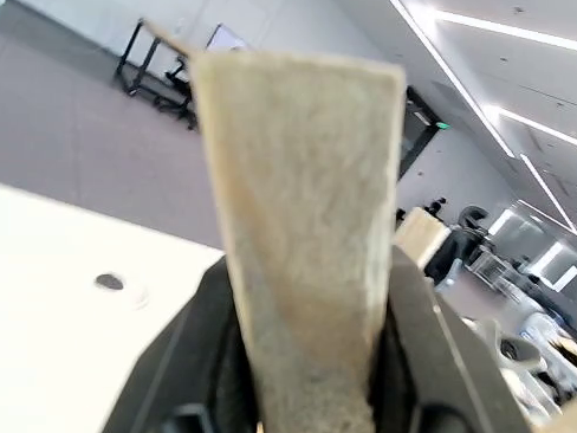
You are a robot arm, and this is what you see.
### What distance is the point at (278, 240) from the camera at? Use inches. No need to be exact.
2 inches

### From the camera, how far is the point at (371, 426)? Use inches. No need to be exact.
3 inches

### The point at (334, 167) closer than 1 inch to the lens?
no

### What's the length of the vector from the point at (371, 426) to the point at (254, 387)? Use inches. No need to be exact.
1 inch

